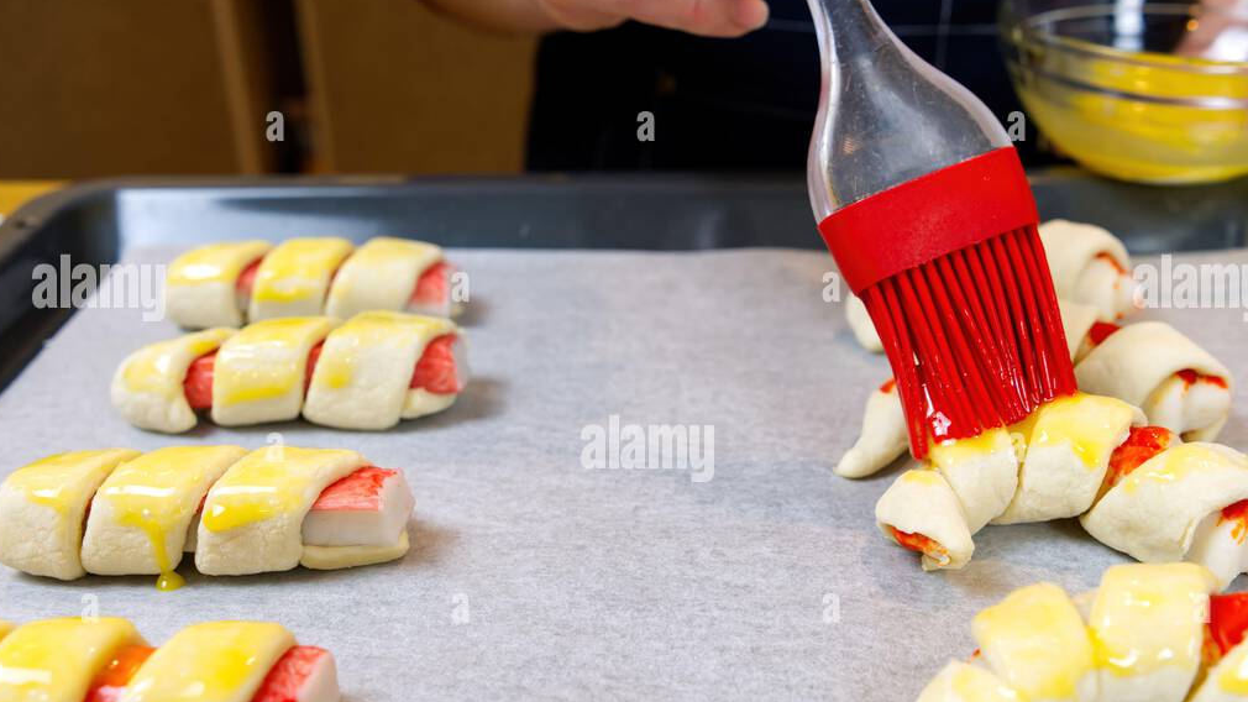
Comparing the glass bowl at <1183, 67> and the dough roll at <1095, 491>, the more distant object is the glass bowl.
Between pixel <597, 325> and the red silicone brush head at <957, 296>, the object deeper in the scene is pixel <597, 325>.
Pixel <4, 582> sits 354 millimeters from the camera.
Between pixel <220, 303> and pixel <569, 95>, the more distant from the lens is pixel <569, 95>.
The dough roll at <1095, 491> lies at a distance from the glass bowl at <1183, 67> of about 156 millimeters.
